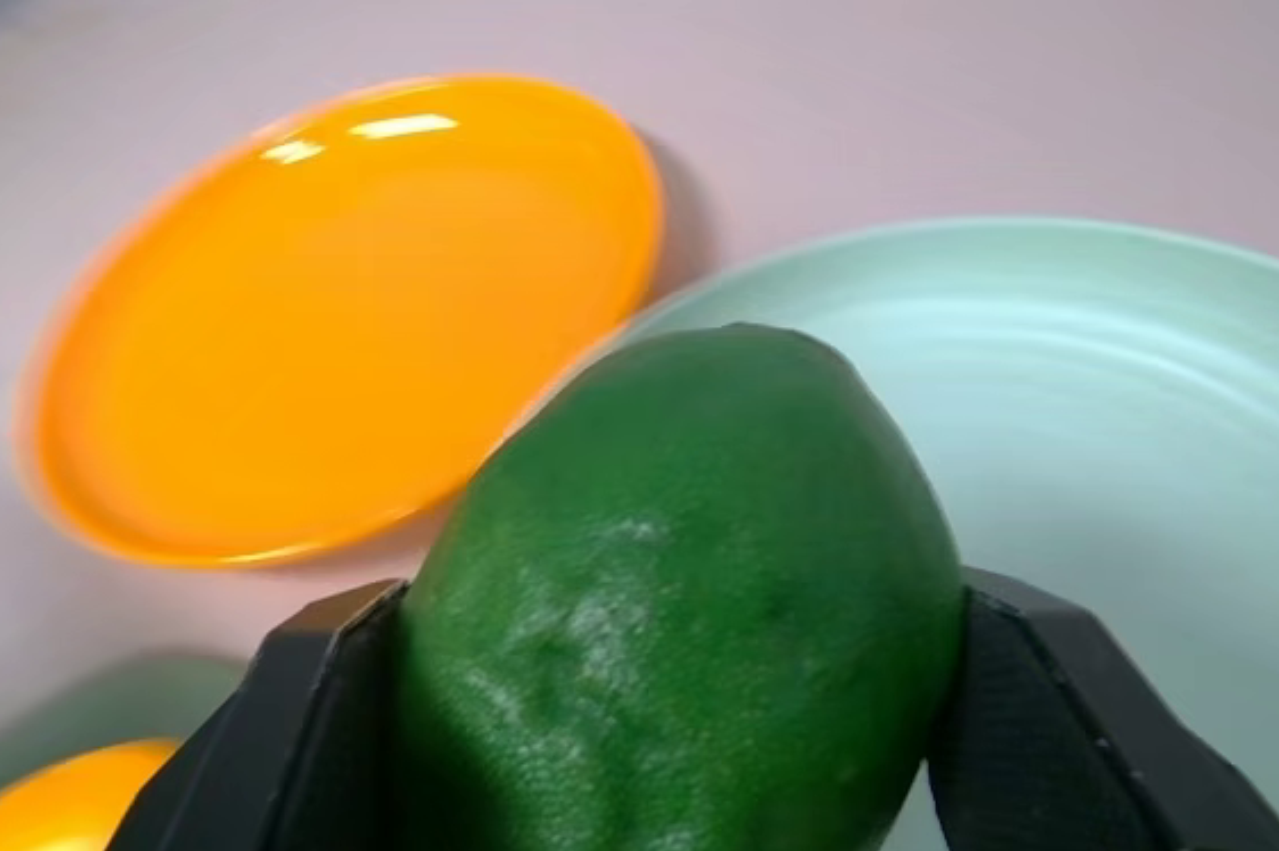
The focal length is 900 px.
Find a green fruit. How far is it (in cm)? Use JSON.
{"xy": [679, 631], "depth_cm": 7.3}
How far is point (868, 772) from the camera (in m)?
0.076
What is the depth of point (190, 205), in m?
0.321
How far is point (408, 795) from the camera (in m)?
0.082
